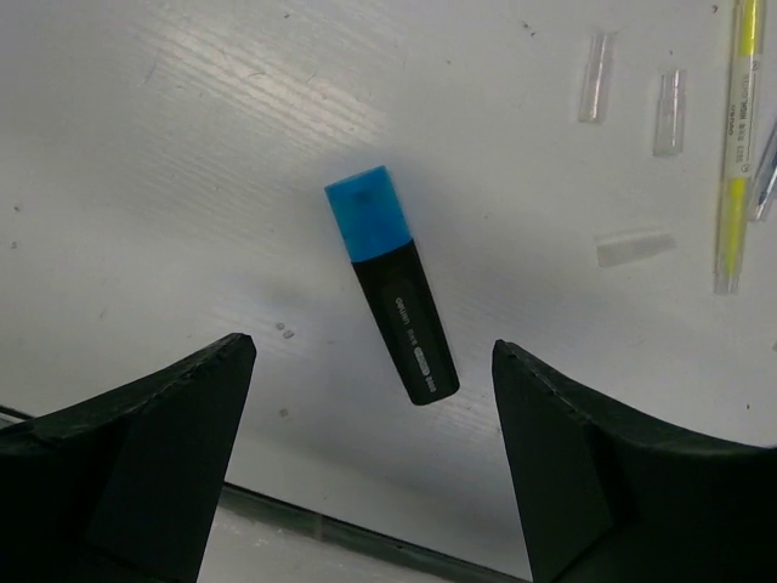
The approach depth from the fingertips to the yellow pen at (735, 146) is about 99 millimetres.
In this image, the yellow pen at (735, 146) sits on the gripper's right.
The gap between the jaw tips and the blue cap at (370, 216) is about 61 millimetres.
